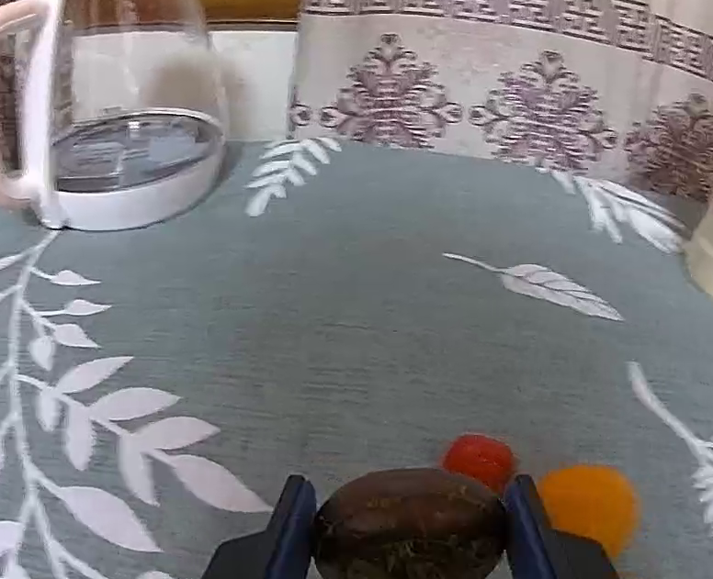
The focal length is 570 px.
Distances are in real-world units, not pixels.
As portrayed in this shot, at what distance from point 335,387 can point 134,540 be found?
4.28 inches

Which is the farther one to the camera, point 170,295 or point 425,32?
point 425,32

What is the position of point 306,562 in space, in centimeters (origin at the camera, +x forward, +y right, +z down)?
(10.2, -1.1, 5.3)

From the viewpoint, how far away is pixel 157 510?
7.21 inches

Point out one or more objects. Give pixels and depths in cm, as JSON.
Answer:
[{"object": "grey leaf-print cloth", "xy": [320, 298], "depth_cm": 29.8}, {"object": "brown fruit", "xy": [412, 542], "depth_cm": 9.7}, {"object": "small red fruit", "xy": [478, 456], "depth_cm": 19.3}]

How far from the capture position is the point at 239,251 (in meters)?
0.34

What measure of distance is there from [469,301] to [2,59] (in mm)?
549

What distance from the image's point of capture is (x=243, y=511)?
0.614 ft

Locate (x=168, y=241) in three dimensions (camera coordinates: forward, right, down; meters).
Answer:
(0.343, -0.118, -0.032)

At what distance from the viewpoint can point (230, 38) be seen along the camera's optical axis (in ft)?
1.75

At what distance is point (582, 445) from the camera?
222mm

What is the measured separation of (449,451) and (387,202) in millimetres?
237

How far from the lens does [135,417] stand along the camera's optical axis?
0.717 feet

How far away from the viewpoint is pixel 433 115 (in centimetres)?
54.1

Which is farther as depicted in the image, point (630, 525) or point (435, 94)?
point (435, 94)

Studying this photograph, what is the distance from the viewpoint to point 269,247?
34.2 cm

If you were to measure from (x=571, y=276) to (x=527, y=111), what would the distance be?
0.836ft

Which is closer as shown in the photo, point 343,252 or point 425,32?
point 343,252
